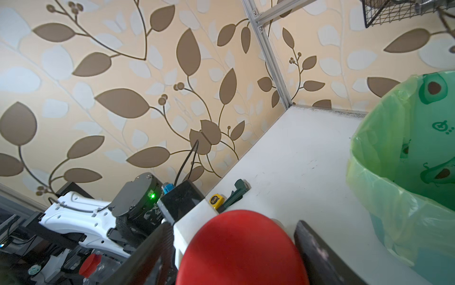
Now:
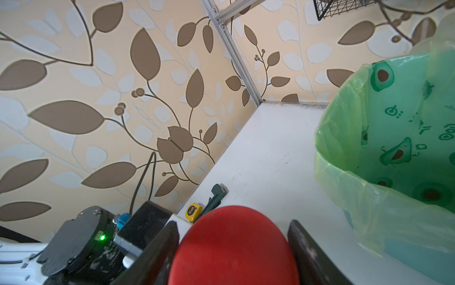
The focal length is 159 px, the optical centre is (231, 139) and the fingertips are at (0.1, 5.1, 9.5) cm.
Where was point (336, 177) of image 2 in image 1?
[371, 182]
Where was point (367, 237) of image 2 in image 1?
[399, 243]
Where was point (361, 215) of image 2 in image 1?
[394, 222]
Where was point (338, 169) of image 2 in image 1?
[374, 175]
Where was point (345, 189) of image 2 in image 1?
[380, 195]
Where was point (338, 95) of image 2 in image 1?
[381, 104]
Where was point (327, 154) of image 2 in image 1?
[363, 161]
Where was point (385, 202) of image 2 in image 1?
[423, 211]
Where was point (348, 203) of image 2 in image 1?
[381, 210]
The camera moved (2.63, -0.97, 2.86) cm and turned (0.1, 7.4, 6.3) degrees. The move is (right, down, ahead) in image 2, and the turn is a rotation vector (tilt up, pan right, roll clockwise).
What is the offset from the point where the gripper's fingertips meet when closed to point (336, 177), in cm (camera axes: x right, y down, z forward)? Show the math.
In image 1: (371, 182)
Lens distortion: small
Without the rotation = (371, 182) rotated by (-0.1, -7.4, -6.3) degrees = (342, 165)
Parallax in y = 165 − 177 = -12 px
Pixels from centre = 165 − 139 = 26 px
Depth = (focal length × move down − pixels from centre × move ahead) / parallax = (159 × (-0.97) − 26 × 2.86) / (-12) = (-154.23 − 74.36) / (-12) = -228.59 / (-12) = 19.0 cm
Right of the camera ≈ 12.5 cm
Down from the camera ≈ 4.2 cm
From the fingertips = (right, down, depth) − fingertips = (12.5, 4.2, 19.0) − (0.1, 5.1, 9.5) = (12.4, -0.9, 9.5) cm
Between the fingers? no
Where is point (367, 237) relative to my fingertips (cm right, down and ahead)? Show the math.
In image 1: (399, 243)
Lens distortion: small
Without the rotation = (399, 243) rotated by (-0.1, -7.4, -6.3) degrees = (369, 215)
Parallax in y = 215 − 237 = -22 px
Pixels from centre = 215 − 139 = 76 px
Depth = (focal length × move down − pixels from centre × move ahead) / parallax = (159 × (-0.97) − 76 × 2.86) / (-22) = (-154.23 − 217.36) / (-22) = -371.59 / (-22) = 16.9 cm
Right of the camera ≈ 14.5 cm
Down from the camera ≈ 9.7 cm
From the fingertips = (right, down, depth) − fingertips = (14.5, 9.7, 16.9) − (0.1, 5.1, 9.5) = (14.4, 4.6, 7.4) cm
Between the fingers? no
